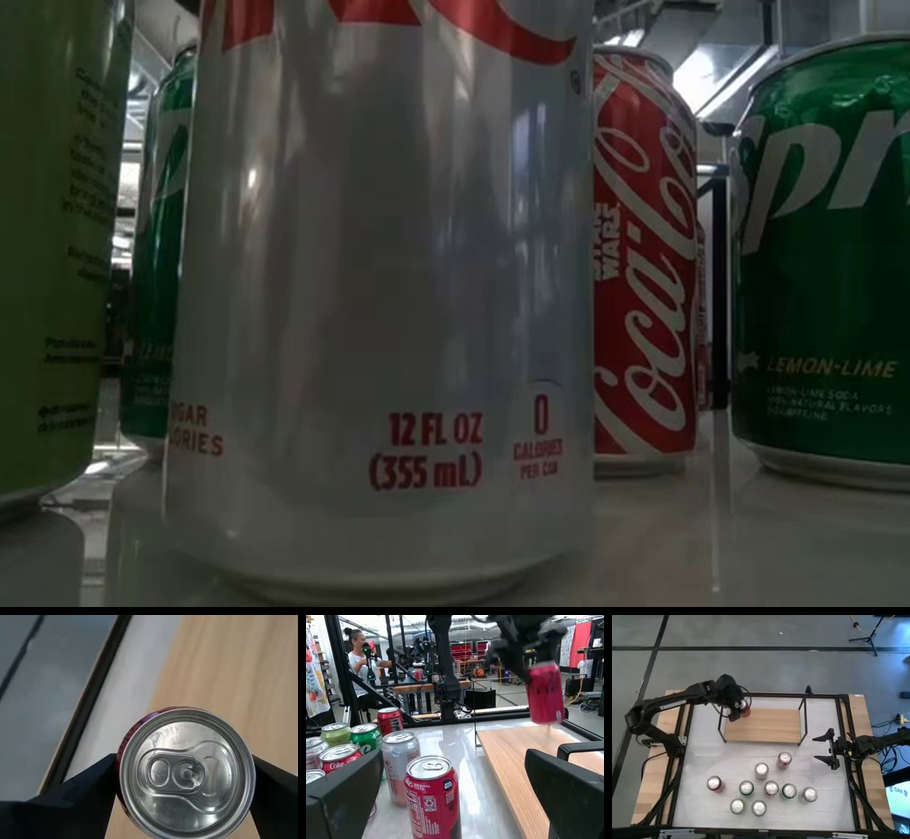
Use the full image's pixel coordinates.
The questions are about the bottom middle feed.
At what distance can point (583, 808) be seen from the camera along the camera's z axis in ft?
0.247

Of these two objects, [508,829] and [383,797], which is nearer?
[508,829]

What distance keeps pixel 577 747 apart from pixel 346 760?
0.273 meters

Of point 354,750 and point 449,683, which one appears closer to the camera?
point 354,750

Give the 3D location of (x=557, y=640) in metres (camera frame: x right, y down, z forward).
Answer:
(0.217, -0.183, 0.444)

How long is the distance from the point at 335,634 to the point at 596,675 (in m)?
4.417

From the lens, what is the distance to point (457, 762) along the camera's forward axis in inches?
19.49

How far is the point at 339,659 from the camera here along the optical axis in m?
0.697

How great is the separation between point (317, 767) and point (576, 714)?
3679 millimetres

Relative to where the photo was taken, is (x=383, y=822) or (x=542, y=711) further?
(x=542, y=711)

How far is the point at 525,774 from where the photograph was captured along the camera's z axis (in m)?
0.349

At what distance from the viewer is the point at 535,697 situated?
1.428 ft

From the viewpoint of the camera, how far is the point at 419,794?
217 millimetres

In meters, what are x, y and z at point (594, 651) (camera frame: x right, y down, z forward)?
(2.420, -1.317, 3.700)

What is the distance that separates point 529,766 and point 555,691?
0.364m

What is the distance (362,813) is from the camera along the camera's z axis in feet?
0.262

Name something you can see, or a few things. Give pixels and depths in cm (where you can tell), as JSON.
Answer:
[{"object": "can", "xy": [545, 692], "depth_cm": 42.1}, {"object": "person", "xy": [360, 655]}, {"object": "board", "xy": [519, 764], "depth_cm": 38.0}]

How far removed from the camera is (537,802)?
10.95 inches
